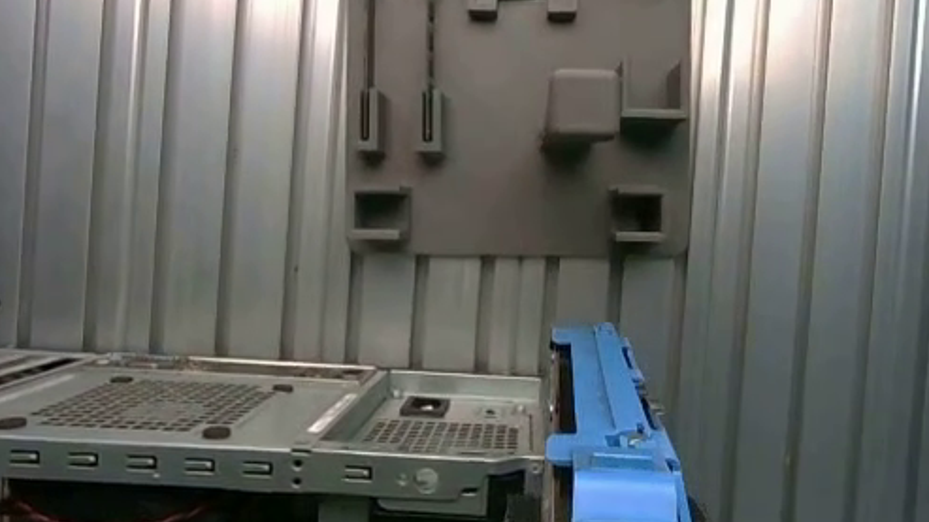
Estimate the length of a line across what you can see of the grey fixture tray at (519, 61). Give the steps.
Real span ≈ 19.6 cm
Opposite edges: (349, 74), (688, 74)
Apparent span = 688 − 349 = 339 px
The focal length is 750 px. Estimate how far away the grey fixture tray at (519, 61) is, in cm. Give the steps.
Depth = focal length × real span ÷ apparent span = 750 × 19.6 ÷ 339 = 43.4 cm
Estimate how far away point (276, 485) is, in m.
0.283
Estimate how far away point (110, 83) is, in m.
0.445
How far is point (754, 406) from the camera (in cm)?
46.0
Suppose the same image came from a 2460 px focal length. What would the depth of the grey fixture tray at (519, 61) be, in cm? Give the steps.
Depth = focal length × real span ÷ apparent span = 2460 × 19.6 ÷ 339 = 142.2 cm
